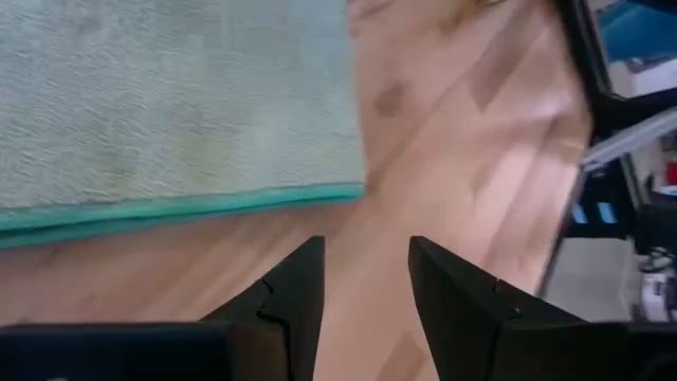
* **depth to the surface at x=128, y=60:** 13.2 cm
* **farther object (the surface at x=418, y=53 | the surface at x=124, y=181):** the surface at x=418, y=53
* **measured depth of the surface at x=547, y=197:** 38.4 cm
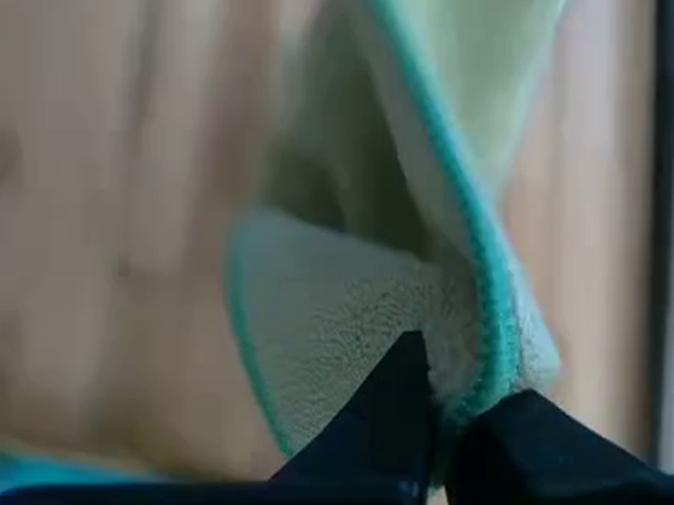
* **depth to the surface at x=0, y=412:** 36.1 cm
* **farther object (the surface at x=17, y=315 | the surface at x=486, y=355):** the surface at x=17, y=315
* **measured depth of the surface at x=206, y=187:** 40.0 cm
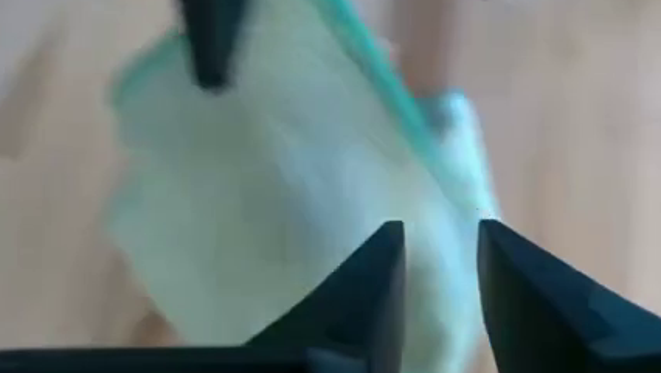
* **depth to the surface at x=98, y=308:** 32.2 cm
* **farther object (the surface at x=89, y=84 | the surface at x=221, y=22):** the surface at x=89, y=84
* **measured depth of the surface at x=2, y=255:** 33.5 cm
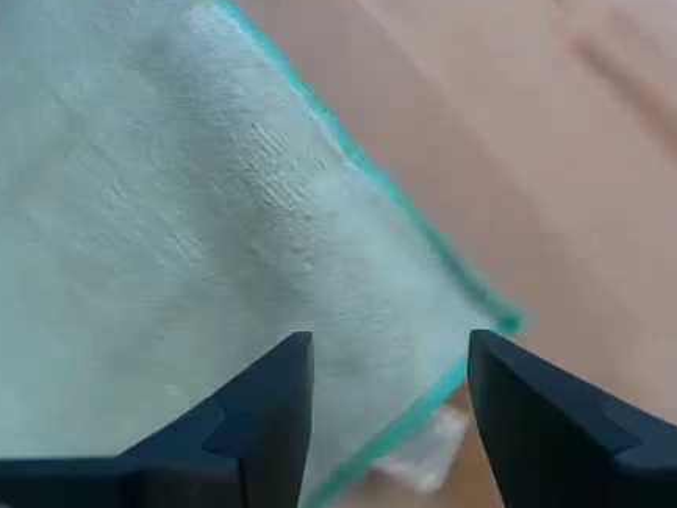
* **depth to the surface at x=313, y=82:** 19.1 cm
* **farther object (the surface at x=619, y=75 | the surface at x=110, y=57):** the surface at x=110, y=57
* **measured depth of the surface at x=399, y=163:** 18.1 cm
